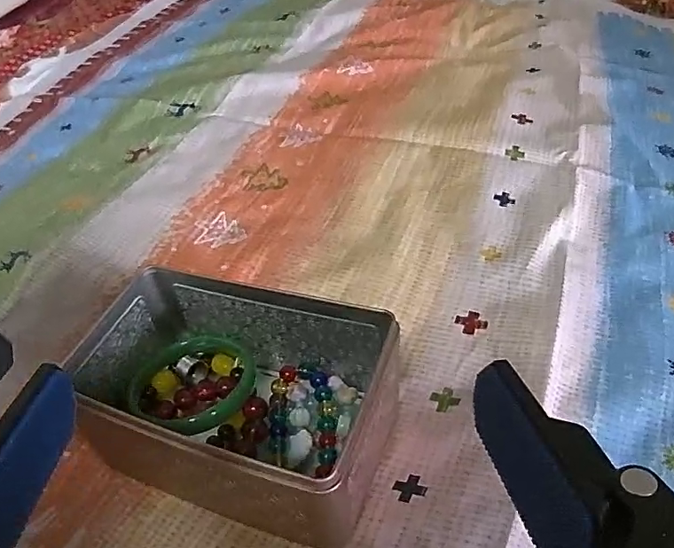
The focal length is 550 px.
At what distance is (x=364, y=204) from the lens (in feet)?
1.330

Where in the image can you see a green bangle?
(207, 419)

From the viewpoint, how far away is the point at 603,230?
361mm

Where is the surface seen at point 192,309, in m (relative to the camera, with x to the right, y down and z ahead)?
(-0.079, 0.020, 0.293)

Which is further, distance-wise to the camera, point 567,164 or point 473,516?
point 567,164

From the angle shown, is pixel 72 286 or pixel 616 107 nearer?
pixel 72 286

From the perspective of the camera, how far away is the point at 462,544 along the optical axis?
0.220 m

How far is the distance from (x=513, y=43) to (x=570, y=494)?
0.613 m

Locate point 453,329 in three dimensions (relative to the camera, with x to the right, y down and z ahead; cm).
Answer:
(7.0, 3.3, 32.0)

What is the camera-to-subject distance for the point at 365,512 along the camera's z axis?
9.48 inches

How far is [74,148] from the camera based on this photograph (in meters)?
0.504

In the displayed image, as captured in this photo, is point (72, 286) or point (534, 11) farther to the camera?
point (534, 11)

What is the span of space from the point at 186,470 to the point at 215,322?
0.321 ft

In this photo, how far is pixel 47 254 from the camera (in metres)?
0.384

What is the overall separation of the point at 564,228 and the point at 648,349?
111 mm

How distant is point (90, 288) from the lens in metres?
0.357

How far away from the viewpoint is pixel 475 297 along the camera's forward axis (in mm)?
335

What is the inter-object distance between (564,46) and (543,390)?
0.460 m

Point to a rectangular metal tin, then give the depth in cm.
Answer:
[356, 332], 25.7 cm
